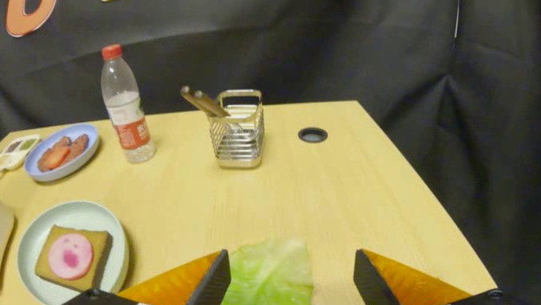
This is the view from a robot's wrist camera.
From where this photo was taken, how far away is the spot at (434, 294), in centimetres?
Around 7.7 centimetres.

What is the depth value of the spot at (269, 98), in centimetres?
Around 74.9 centimetres.

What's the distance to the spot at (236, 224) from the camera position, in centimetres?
Around 32.4 centimetres.

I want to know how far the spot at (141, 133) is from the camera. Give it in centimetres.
Around 43.0 centimetres.

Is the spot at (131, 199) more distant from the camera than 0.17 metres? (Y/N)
Y.

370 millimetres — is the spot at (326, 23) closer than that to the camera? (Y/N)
N.

